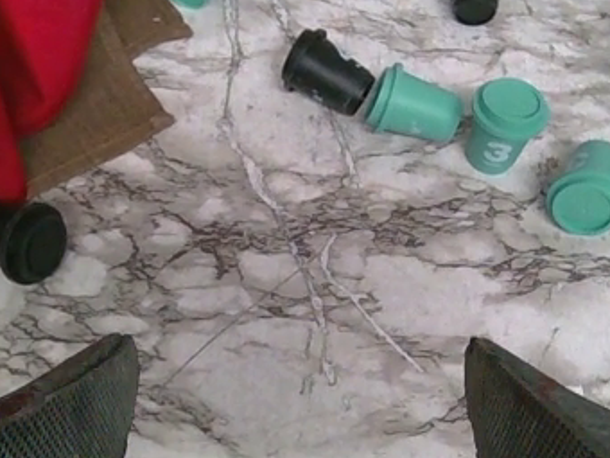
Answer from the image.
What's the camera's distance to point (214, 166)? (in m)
0.356 m.

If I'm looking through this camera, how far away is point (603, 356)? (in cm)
30.6 cm.

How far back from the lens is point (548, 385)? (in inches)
4.5 in.

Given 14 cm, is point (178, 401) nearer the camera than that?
No.

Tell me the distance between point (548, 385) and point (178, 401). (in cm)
20.2 cm.

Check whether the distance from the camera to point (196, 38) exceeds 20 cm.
Yes.

